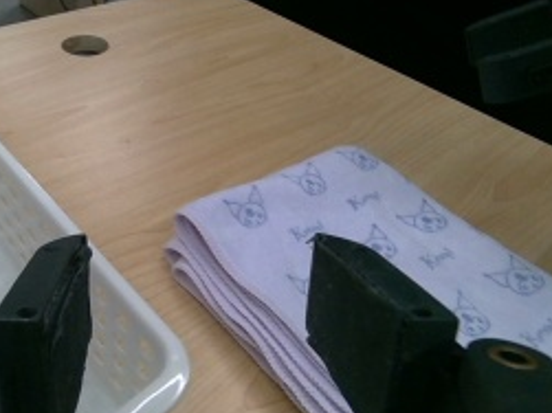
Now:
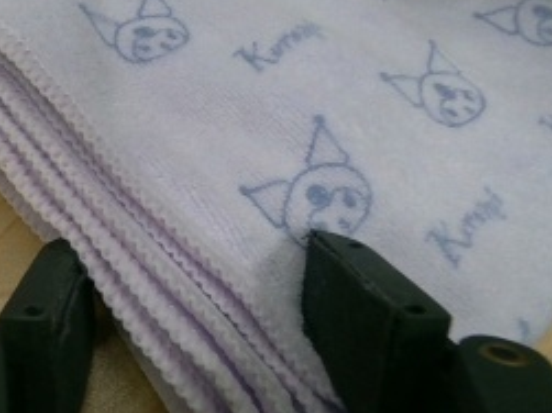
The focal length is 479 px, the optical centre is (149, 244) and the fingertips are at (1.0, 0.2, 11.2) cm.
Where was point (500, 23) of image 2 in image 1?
[498, 280]
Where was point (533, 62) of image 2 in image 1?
[517, 303]
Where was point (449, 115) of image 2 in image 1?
[469, 330]
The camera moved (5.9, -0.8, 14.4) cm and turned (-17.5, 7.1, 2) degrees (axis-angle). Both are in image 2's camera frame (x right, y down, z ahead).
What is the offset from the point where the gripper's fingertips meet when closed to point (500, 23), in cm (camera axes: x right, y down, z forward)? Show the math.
Same point in image 1: (498, 280)
Lens distortion: small
With the camera's turn undone = (498, 280) rotated by (17.5, -7.1, -2) degrees = (420, 124)
Disparity in y = 124 - 23 = 101 px
Pixels from centre = 124 - 244 = -120 px
Depth = (focal length * move down - pixels from centre * move ahead) / disparity = (479 * (-0.8) - (-120) * 14.4) / 101 = (-383.2 - (-1728)) / 101 = 1344.8 / 101 = 13.3 cm
Right of the camera = (x - centre x) * depth / focal length = (500 - 149) * 13.3 / 479 = 9.7 cm
Down from the camera = (y - centre y) * depth / focal length = (23 - 244) * 13.3 / 479 = -6.1 cm
Offset = (right, down, depth) - fingertips = (9.7, -6.1, 13.3) - (1.0, 0.2, 11.2) = (8.7, -6.3, 2.1) cm
Between the fingers? no
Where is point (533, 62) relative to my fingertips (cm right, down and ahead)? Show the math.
Same point in image 1: (517, 303)
Lens distortion: small
With the camera's turn undone = (517, 303) rotated by (17.5, -7.1, -2) degrees = (433, 145)
Disparity in x = 433 - 533 = -100 px
Pixels from centre = 433 - 149 = 284 px
Depth = (focal length * move right - pixels from centre * move ahead) / disparity = (479 * 5.9 - 284 * 14.4) / (-100) = (2826.1 - 4089.6) / (-100) = -1263.5 / (-100) = 12.6 cm
Right of the camera = (x - centre x) * depth / focal length = (533 - 149) * 12.6 / 479 = 10.1 cm
Down from the camera = (y - centre y) * depth / focal length = (62 - 244) * 12.6 / 479 = -4.8 cm
Offset = (right, down, depth) - fingertips = (10.1, -4.8, 12.6) - (1.0, 0.2, 11.2) = (9.1, -5.0, 1.4) cm
Between the fingers? no
